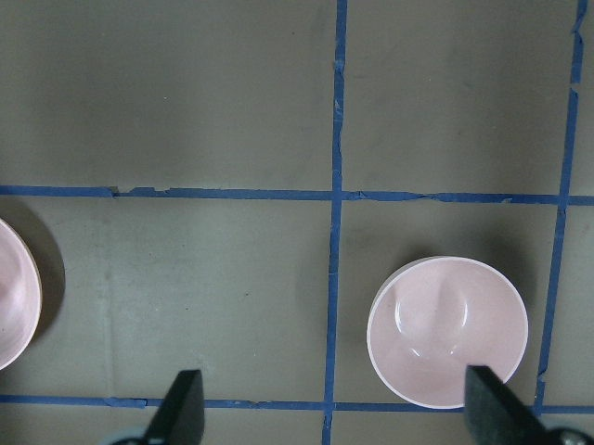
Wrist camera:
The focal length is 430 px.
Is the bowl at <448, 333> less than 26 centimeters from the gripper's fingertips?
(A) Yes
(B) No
B
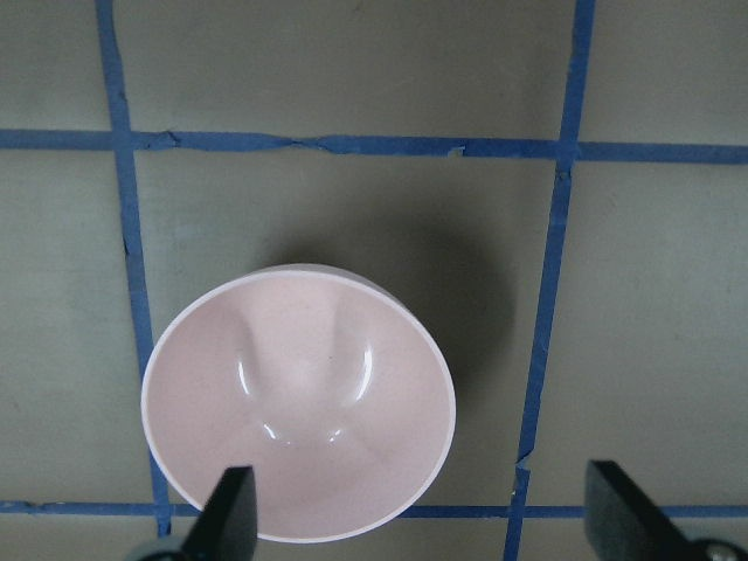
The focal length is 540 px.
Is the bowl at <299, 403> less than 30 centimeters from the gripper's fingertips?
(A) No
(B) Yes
B
